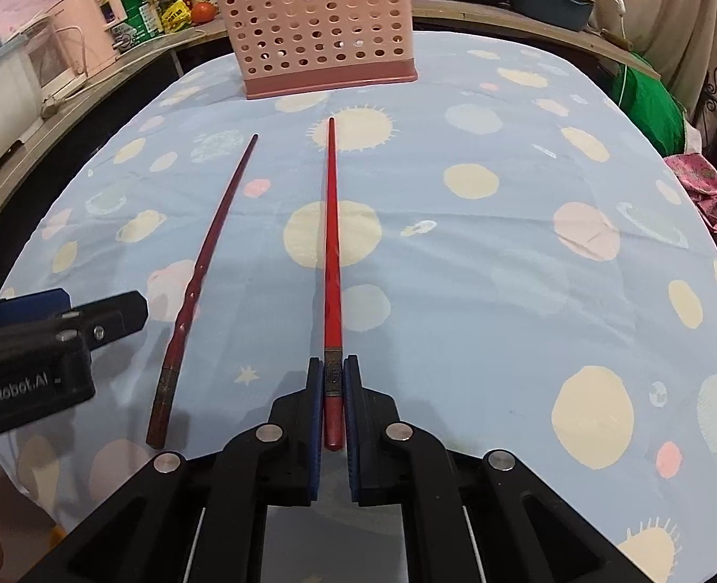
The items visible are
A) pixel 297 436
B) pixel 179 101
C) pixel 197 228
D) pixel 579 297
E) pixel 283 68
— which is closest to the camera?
pixel 297 436

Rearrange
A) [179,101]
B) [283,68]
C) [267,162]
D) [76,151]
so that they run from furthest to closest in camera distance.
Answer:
[76,151], [179,101], [283,68], [267,162]

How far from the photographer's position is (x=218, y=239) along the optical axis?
0.183 m

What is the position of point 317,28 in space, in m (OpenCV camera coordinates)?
(-0.033, -0.245, 0.235)

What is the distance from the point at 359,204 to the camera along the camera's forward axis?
0.187 metres

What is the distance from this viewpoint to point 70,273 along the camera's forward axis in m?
0.186

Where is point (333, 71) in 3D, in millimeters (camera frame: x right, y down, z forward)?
(-21, -218, 276)

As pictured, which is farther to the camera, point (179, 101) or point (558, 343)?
point (179, 101)

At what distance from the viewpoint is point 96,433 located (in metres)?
0.120

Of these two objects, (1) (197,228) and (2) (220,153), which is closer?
(1) (197,228)

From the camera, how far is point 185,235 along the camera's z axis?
191 millimetres

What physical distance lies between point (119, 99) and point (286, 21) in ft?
1.580

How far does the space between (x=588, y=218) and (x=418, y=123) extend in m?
0.144

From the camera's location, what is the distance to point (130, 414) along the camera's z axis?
0.127 m

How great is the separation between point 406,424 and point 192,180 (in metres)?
0.235

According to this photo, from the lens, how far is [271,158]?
224 mm

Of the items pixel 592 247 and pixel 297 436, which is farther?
pixel 592 247

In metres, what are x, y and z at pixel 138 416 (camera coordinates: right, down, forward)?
(-0.106, 0.062, 0.127)

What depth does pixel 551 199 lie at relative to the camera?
176mm

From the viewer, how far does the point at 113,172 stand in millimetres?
261

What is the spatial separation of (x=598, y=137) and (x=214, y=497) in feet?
1.146

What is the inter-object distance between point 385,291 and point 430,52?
14.66 inches

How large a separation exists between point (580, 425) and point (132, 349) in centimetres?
22.2
